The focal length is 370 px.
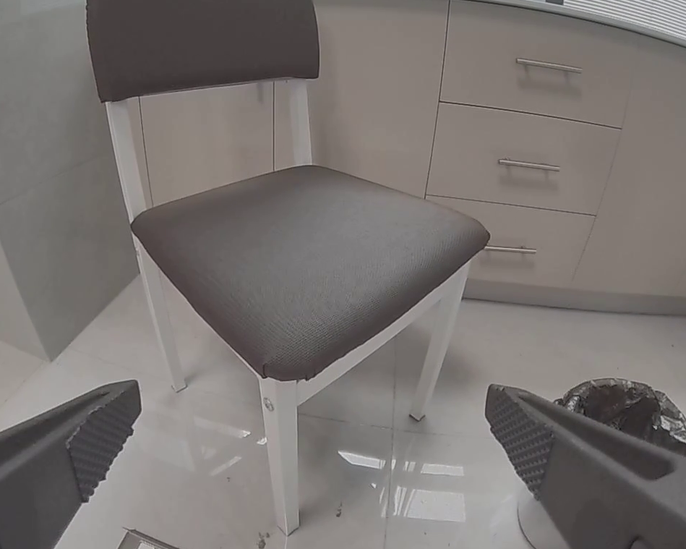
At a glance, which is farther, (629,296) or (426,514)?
(629,296)

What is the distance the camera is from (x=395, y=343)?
952 mm

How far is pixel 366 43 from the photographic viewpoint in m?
0.692

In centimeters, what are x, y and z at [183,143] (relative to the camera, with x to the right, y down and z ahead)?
(-41.3, -33.3, 87.5)

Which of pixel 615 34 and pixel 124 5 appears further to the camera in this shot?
pixel 615 34

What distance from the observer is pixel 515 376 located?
87.4cm

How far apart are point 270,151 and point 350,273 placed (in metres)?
0.581

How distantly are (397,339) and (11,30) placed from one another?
3.527 feet

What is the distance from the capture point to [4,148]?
1.618ft

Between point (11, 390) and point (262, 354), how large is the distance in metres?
0.781

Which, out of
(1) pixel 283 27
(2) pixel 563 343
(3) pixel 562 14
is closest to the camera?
(1) pixel 283 27

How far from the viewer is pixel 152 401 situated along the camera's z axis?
2.402ft

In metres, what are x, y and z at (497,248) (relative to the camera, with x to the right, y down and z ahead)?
(0.400, -0.059, 0.940)

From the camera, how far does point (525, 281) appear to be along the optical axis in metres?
0.989

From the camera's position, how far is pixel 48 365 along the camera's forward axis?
28.81 inches

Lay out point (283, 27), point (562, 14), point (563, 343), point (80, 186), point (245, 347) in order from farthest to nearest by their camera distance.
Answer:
point (563, 343), point (80, 186), point (562, 14), point (283, 27), point (245, 347)

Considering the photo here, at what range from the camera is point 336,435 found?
2.390 ft

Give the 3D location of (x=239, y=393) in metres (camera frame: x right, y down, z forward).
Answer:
(-0.217, 0.260, 0.785)

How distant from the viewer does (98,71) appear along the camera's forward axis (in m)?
0.365

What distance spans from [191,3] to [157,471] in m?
0.780

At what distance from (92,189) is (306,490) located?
31.87 inches

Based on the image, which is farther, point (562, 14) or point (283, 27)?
point (562, 14)

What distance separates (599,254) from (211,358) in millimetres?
1023
